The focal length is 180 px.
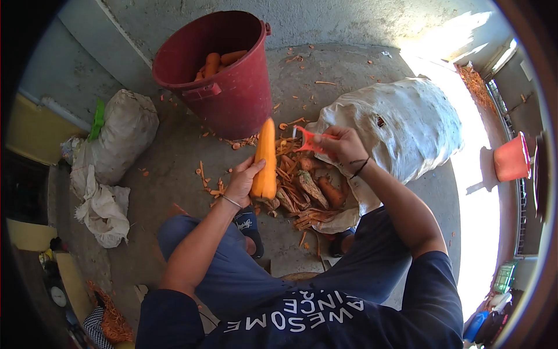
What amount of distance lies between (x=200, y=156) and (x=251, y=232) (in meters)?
0.490

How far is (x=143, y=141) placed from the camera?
0.790 m

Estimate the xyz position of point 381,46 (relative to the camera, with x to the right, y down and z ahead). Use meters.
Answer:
(0.847, -1.059, 0.967)

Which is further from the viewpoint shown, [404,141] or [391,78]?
[391,78]

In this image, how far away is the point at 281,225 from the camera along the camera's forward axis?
2.666 feet

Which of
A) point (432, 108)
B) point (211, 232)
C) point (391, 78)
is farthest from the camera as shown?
point (391, 78)

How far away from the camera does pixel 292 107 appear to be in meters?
0.906

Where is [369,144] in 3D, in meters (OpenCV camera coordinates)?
(0.355, -0.125, 0.610)

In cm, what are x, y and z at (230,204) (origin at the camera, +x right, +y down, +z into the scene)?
(-10.2, 6.0, 38.2)

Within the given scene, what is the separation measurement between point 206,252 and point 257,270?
0.507 ft

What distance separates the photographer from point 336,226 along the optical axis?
0.734m

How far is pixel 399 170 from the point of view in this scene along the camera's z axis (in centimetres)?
56.9

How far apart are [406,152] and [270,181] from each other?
52.7cm

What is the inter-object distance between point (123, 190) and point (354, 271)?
128.0 cm

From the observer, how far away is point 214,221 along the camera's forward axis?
14.00 inches

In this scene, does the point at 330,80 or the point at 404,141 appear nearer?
the point at 404,141

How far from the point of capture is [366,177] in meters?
0.346

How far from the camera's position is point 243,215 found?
791 mm

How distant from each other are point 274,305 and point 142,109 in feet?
3.391

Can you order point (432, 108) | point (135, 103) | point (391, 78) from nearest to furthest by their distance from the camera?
point (432, 108)
point (135, 103)
point (391, 78)

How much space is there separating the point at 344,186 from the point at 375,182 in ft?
1.581

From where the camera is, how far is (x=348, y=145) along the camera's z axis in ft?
1.094
